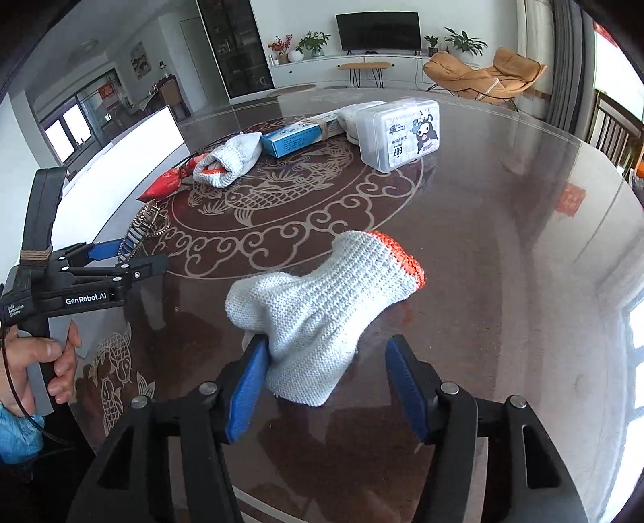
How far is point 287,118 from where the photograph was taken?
0.359 metres

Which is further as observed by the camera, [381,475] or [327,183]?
[327,183]

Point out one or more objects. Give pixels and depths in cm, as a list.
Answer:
- glove (322, 306): 10.9 cm
- worktop (503, 250): 14.7 cm

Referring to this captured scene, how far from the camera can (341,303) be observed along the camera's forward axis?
0.359 feet

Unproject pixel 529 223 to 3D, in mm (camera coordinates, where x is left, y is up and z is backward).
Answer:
(-176, 45, -156)

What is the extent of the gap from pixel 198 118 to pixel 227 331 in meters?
0.749

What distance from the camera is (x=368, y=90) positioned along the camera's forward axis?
0.412 metres

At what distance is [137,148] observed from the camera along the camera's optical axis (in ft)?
1.056

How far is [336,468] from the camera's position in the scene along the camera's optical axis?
94 millimetres

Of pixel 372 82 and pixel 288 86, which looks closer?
pixel 372 82

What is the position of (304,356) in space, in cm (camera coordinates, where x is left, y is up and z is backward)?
(0.9, -3.5, -10.4)

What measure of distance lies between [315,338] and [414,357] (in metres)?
0.043

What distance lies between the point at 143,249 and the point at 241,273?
0.155m

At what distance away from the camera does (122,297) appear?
0.130 meters

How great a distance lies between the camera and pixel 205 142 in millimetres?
385

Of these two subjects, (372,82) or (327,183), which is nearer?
(327,183)

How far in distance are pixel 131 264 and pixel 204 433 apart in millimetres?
169

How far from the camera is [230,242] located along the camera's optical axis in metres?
0.196
